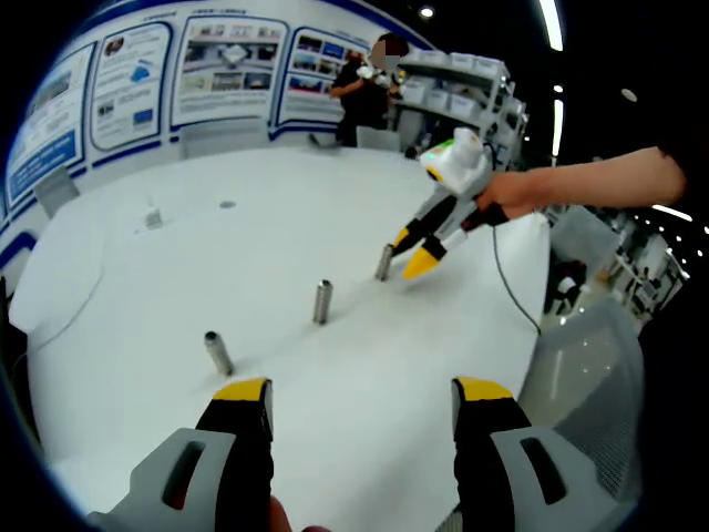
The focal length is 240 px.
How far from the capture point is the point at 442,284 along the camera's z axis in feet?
1.211

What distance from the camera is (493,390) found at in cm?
8.3

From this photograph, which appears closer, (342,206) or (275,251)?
(275,251)

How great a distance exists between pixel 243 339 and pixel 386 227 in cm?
36.1

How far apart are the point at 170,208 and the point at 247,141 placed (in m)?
0.671

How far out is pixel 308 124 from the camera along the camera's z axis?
208.1cm

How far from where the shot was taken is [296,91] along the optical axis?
172.7 centimetres

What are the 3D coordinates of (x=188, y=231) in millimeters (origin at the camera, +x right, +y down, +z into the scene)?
(-303, -72, 338)

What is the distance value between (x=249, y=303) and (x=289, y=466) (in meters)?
0.187

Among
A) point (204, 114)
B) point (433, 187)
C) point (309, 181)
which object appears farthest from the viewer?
point (204, 114)

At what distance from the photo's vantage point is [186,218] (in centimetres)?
36.7

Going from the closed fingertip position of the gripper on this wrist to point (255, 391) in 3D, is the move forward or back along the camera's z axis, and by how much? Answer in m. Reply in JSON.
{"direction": "back", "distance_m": 0.030}

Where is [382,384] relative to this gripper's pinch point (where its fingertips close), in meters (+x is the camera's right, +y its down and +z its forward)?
(0.021, 0.054, 0.099)

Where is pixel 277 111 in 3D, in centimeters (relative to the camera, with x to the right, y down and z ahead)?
(-76.6, -151.7, 176.2)

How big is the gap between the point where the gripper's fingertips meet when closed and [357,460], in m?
0.105

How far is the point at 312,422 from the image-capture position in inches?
6.72

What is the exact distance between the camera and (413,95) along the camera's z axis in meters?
2.114

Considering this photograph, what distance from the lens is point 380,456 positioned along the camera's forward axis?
6.11 inches

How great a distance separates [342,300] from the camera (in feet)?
0.972

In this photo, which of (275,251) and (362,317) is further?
(275,251)

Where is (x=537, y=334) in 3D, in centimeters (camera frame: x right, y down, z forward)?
(31.7, 11.1, 31.5)

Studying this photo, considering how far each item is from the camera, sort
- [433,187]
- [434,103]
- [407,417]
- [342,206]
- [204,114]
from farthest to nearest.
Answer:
[434,103] → [204,114] → [433,187] → [342,206] → [407,417]

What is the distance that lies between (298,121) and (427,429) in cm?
254.6

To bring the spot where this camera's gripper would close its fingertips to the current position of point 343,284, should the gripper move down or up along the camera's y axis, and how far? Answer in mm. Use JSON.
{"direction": "up", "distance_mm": 41}

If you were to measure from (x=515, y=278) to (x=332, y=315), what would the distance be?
1.383 ft

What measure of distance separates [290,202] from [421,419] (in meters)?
0.478

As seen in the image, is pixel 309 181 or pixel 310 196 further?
pixel 309 181
